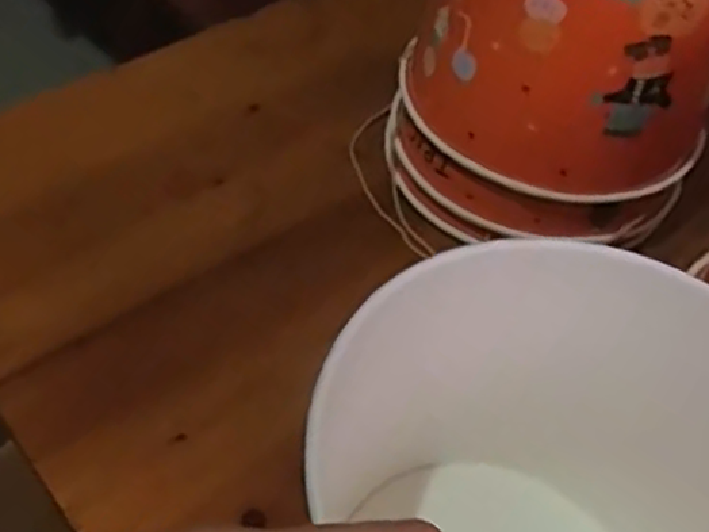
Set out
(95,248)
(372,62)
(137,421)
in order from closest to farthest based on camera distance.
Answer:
(137,421) → (95,248) → (372,62)

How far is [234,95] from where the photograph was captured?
1.725 ft

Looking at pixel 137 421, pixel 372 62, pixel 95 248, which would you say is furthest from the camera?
pixel 372 62

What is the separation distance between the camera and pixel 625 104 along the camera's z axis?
1.336 feet

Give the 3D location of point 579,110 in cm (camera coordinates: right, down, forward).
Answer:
(10.2, -7.2, 40.9)

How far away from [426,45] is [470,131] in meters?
0.05

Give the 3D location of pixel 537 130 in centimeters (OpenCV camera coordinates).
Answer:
(8.6, -6.4, 42.1)

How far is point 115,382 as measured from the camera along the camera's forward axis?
397 mm

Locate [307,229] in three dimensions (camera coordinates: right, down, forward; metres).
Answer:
(-0.026, -0.020, 0.477)

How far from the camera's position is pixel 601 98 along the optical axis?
40.4cm

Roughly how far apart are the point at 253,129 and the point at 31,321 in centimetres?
17.6

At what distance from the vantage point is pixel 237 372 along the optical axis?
41.6 cm

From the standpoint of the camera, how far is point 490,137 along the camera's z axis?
0.44 m

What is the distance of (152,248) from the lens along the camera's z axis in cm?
44.6

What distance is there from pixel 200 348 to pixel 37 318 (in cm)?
8.3

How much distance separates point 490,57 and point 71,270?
23.2 centimetres

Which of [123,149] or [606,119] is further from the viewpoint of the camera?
[123,149]

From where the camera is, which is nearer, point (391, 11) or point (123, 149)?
point (123, 149)

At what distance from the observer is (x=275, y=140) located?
51.5 cm

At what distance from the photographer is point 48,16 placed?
156.6cm

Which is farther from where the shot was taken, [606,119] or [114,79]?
[114,79]

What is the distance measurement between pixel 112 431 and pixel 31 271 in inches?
4.08

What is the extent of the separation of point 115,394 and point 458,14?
242mm
